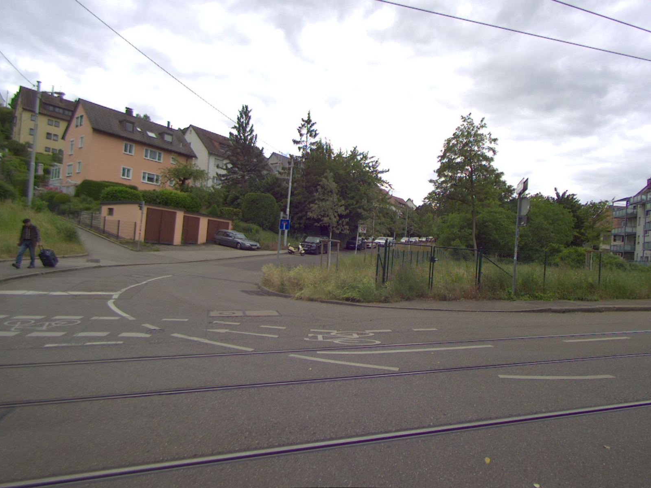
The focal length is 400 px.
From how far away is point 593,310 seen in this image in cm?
1078

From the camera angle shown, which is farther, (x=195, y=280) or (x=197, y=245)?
(x=197, y=245)

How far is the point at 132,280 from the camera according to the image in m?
13.2

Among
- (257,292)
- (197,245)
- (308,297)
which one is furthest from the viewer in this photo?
(197,245)

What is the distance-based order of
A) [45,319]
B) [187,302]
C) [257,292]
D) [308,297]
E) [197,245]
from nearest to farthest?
[45,319], [187,302], [308,297], [257,292], [197,245]

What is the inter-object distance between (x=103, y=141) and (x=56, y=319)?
4530 centimetres

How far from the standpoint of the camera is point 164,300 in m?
9.94

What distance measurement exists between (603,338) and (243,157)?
47.6 metres

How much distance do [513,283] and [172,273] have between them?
1266 cm

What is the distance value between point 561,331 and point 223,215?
3360 centimetres

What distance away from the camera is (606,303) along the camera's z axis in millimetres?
11865

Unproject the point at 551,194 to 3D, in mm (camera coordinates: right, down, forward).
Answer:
(43443, -9153, 75531)

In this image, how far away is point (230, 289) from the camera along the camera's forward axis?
13.3 m

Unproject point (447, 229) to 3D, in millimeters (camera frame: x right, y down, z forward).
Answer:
(17830, -2075, 57860)

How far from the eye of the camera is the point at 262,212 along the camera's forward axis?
1635 inches

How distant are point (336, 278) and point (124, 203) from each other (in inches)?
978

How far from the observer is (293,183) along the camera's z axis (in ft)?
148

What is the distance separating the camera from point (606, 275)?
1455 centimetres

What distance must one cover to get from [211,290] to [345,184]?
35.2 meters

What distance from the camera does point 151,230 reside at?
101 ft

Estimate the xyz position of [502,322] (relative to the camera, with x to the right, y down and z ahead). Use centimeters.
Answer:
(380, 163, 847)

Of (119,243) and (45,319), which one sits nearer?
(45,319)
